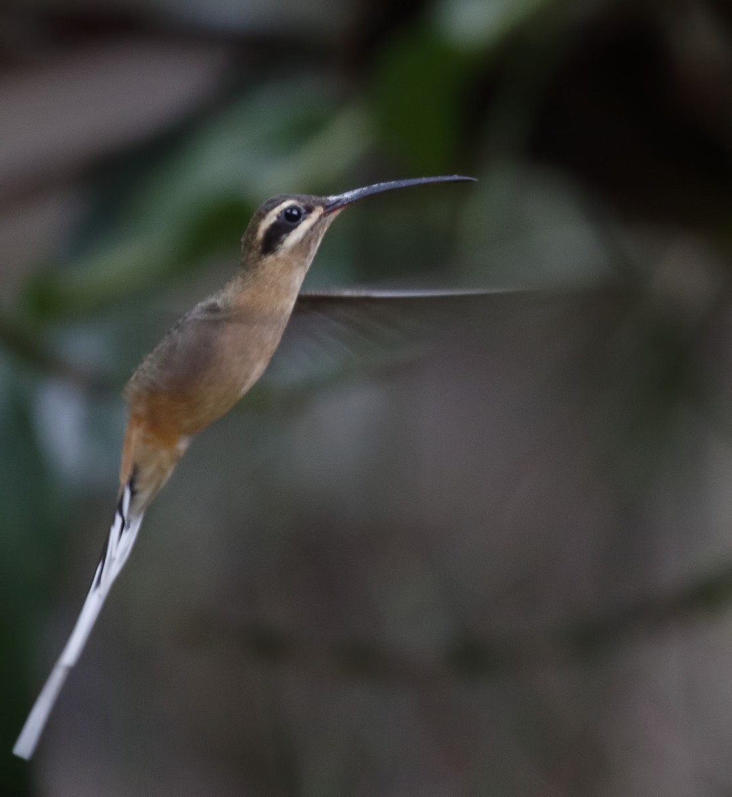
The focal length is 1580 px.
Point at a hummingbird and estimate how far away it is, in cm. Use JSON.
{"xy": [200, 386], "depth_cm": 32.9}
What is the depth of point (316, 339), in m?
0.421
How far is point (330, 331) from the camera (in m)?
0.421
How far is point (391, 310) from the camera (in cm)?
41.0
